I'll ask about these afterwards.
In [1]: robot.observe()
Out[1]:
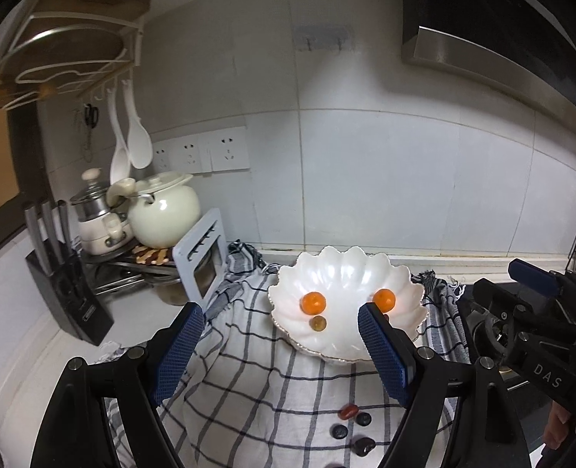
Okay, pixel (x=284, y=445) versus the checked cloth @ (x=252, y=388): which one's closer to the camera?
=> pixel (x=284, y=445)
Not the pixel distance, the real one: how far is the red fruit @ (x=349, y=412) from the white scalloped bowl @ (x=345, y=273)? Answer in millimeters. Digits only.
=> 297
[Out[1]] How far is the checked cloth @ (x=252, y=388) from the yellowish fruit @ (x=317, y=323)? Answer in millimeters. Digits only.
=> 155
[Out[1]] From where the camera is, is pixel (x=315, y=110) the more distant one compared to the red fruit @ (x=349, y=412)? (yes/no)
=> yes
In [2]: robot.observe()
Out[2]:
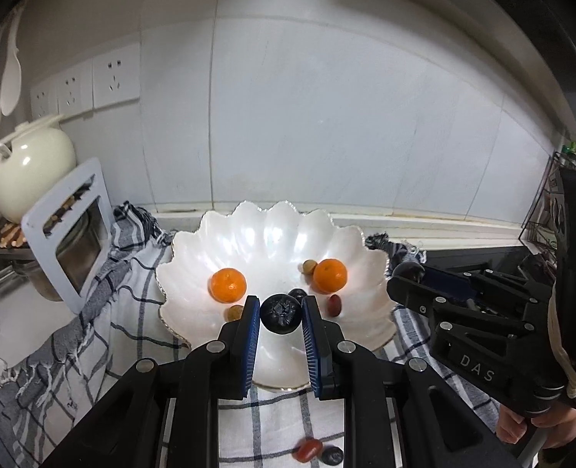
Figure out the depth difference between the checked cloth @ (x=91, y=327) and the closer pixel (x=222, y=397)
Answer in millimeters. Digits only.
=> 141
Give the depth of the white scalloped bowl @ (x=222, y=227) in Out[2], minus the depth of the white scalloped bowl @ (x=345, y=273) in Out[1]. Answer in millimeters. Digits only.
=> -164
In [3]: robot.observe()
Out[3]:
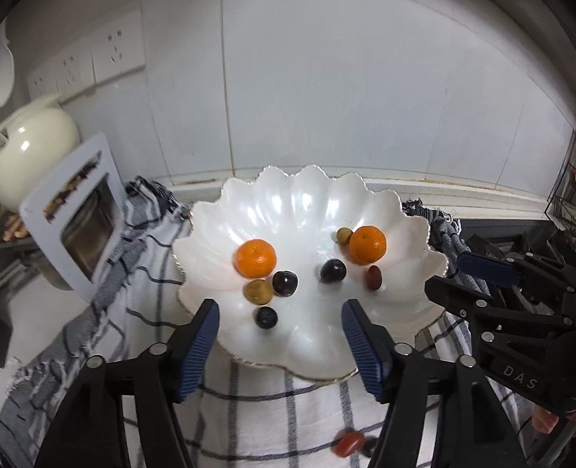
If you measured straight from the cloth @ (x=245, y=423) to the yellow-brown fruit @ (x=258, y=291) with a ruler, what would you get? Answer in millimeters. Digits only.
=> 131
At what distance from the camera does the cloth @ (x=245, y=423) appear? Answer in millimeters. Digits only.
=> 154
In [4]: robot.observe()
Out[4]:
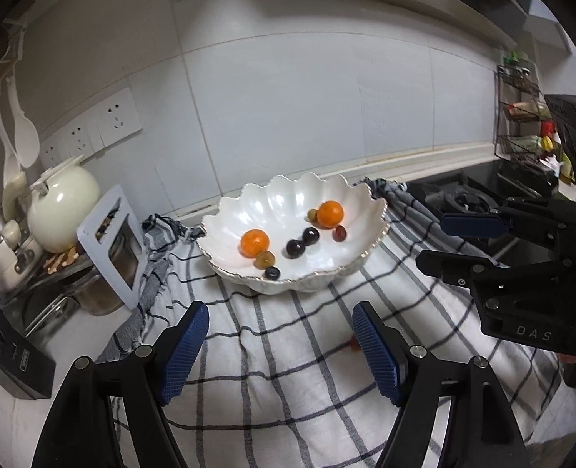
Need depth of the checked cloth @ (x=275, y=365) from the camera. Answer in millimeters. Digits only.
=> 227
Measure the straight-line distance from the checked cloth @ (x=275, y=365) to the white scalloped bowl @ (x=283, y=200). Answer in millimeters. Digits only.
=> 311
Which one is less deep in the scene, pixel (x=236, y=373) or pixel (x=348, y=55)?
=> pixel (x=236, y=373)
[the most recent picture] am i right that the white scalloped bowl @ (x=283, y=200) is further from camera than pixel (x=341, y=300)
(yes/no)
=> yes
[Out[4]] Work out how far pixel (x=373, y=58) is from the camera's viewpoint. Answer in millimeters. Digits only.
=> 390
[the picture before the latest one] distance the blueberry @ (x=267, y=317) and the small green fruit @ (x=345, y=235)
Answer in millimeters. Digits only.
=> 145
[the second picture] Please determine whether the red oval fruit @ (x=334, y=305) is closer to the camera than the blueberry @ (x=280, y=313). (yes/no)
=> no
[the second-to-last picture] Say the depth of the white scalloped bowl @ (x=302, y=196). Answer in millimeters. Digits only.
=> 336
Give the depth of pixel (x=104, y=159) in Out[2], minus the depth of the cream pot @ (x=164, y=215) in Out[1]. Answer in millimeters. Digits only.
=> -97
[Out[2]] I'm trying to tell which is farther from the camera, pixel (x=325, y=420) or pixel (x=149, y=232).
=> pixel (x=149, y=232)
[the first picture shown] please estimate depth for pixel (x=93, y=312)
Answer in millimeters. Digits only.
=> 351
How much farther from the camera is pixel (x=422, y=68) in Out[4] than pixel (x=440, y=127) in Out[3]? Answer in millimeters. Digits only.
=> 112
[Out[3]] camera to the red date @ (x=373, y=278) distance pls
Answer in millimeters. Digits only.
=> 254
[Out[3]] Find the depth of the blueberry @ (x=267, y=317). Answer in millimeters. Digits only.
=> 214
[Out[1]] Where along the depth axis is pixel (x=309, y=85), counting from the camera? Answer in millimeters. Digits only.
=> 376
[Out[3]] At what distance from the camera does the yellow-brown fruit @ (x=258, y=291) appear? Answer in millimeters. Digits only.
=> 230
